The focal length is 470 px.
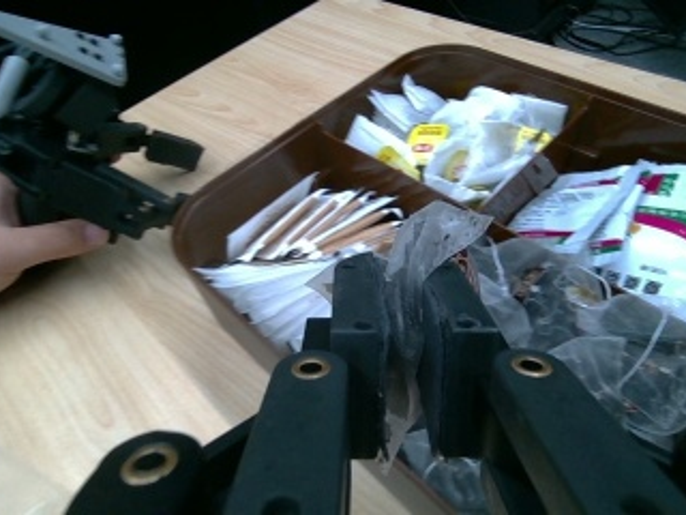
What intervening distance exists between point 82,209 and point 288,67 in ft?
0.893

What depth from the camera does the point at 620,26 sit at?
1.607m

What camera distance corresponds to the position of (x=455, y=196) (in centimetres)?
26.5

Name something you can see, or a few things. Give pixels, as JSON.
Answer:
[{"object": "clear tea-bag sachet", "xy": [427, 258]}]

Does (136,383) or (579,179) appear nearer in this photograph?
(136,383)

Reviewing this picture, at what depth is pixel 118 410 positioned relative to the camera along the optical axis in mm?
256

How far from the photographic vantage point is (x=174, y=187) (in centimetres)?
37.2

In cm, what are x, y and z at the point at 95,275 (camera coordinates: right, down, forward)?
(-16.8, 1.2, 32.0)

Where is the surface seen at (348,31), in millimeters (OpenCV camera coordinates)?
(6, -243, 499)

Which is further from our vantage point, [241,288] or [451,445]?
[241,288]

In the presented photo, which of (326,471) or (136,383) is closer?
(326,471)

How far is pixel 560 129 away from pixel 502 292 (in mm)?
156

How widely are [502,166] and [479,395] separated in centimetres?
21.6

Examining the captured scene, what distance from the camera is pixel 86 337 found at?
0.289 metres

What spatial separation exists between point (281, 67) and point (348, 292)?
0.432 meters

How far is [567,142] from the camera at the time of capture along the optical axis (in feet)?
0.973

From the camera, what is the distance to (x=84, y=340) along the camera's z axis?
28.7 cm

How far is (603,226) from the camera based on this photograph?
234 mm
